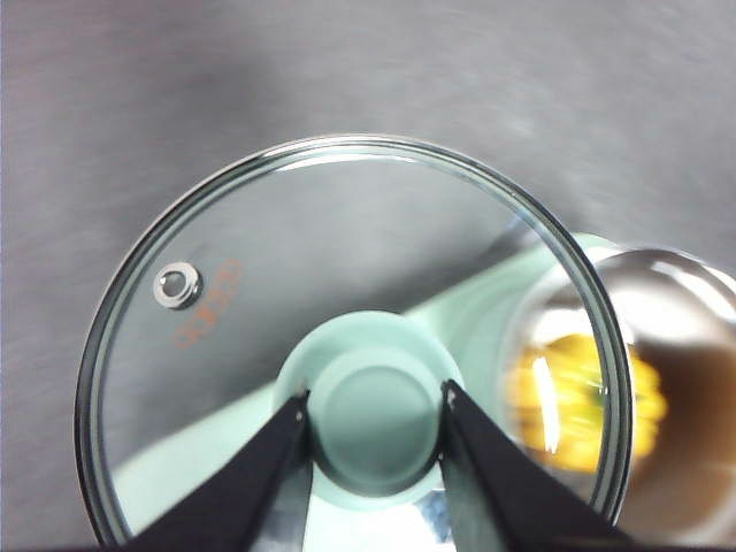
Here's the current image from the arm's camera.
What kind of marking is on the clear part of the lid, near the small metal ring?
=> Faint orange-red printing
distance from camera to the spot at (151, 489) in millimetres?
=> About 144 mm.
Say whether the spot at (244, 74) sits closer to the lens than the spot at (16, 437) does. Yes or no?
=> No.
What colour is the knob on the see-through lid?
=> The knob is pale green.
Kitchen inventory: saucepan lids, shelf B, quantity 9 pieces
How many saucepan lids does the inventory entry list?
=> 9 pieces
Of the lid near (351, 346) and the spot at (74, 523), is the latter farther from the camera? Yes or no?
=> Yes.
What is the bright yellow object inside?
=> The yellow object is in a shiny, rounded metal container.
